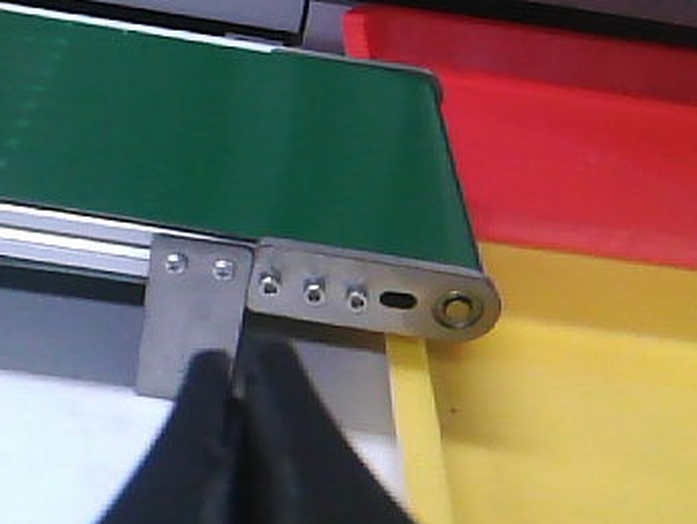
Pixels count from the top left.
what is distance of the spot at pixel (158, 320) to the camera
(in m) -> 0.332 m.
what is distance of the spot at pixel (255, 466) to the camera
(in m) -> 0.090 m.
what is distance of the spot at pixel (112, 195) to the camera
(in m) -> 0.324 m.
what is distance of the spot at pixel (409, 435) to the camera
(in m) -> 0.326 m.
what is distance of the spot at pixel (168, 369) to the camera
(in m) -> 0.345 m.
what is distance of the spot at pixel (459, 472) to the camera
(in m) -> 0.353 m.
